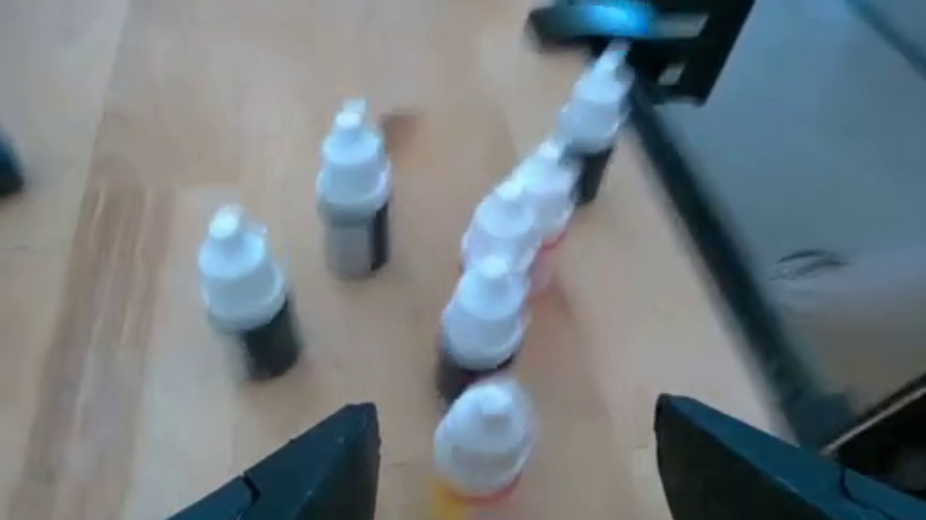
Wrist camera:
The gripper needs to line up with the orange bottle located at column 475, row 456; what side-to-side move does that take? left: 0.007 metres
